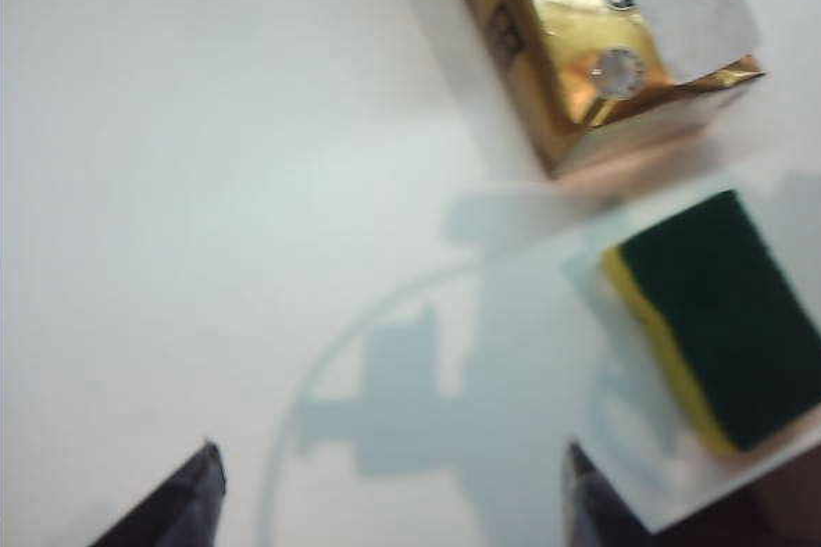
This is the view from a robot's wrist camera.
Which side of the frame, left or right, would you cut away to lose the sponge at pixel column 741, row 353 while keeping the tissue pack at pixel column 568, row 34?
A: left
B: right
B
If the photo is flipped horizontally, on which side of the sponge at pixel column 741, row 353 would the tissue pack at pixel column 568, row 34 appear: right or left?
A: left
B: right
B
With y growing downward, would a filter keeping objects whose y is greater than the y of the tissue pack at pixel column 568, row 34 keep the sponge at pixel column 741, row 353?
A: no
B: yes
B
